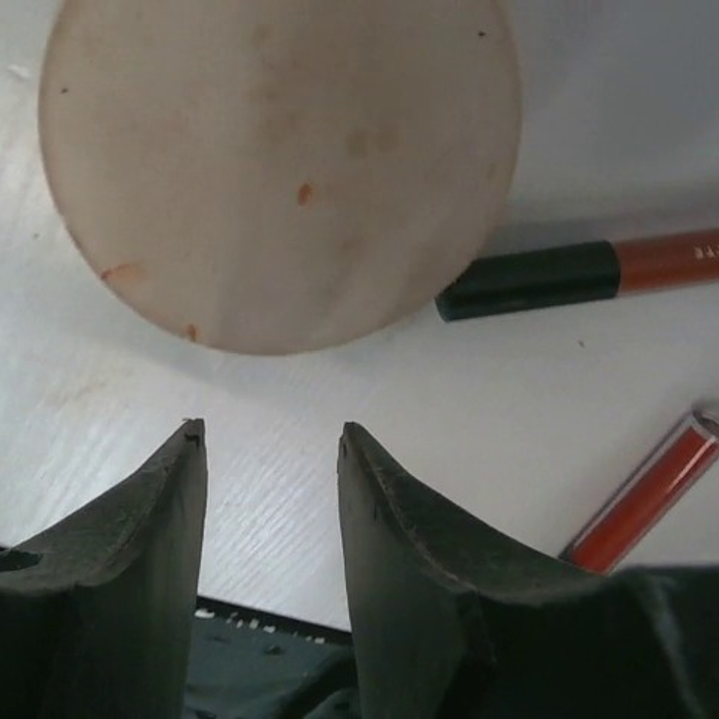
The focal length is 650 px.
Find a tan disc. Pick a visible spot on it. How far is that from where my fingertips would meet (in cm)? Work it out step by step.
Where the fingertips would meet: at (272, 433), depth ≈ 14.9 cm
Tan disc: at (280, 135), depth ≈ 11.6 cm
Forward = object depth − fingertip depth = 11.6 − 14.9 = -3.3 cm
Right of the fingertips ≈ 0.2 cm
Down from the fingertips ≈ -5.7 cm
Distance = √(forward² + right² + down²) = √((-3.3)² + 0.2² + (-5.7)²) = 6.6 cm
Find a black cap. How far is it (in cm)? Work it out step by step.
Pixel: (562, 276)
Edge pixels: (439, 294), (618, 267)
Size in pixels = √((618 − 439)² + (294 − 267)²) = 181 px
Real size ≈ 4.0 cm
Depth = focal length × real size ÷ size in pixels = 650 × 4.0 ÷ 181 = 14.4 cm
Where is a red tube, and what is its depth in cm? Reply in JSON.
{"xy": [700, 438], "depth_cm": 18.5}
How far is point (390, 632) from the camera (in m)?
0.080
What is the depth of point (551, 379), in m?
0.175
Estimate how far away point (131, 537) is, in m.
0.083
